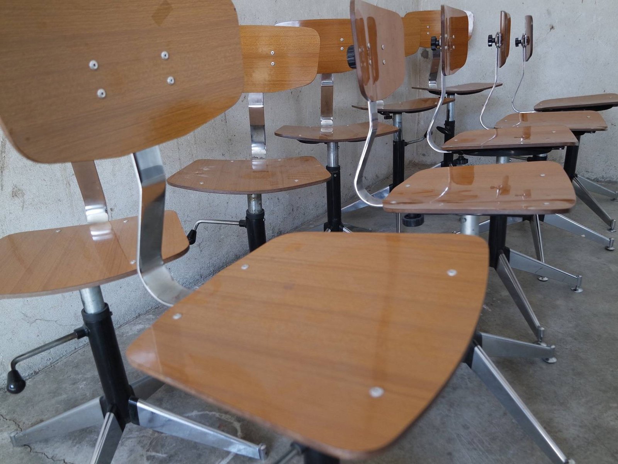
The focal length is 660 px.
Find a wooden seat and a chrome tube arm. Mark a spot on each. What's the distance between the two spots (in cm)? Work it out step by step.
Wooden seat: pixel (327, 334), depth ≈ 79.0 cm
Chrome tube arm: pixel (154, 229), depth ≈ 98.4 cm
Offset across the image ≈ 28.3 cm
Depth offset = 98.4 - 79.0 = 19.4 cm
Straight-line distance = √(offset across the image² + depth offset²) = √(28.3² + 19.4²) = 34.3 cm
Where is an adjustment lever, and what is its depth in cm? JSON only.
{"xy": [15, 374], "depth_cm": 114.3}
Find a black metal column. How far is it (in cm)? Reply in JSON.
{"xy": [109, 362], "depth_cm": 125.8}
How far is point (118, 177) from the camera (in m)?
1.787
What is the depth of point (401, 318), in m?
0.805
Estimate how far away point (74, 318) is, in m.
1.721
